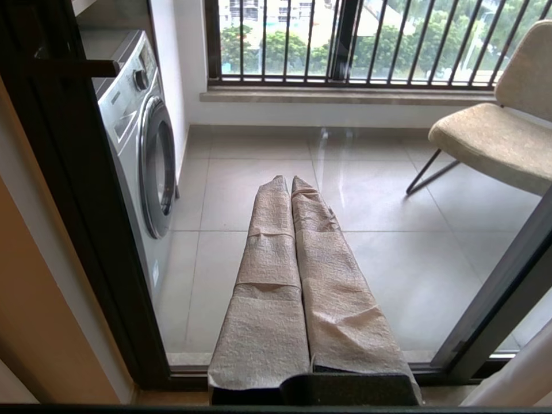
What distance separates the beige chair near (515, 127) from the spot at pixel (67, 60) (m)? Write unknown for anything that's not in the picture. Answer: Roughly 1.95 m.
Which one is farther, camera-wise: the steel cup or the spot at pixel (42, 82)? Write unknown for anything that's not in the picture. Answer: unknown
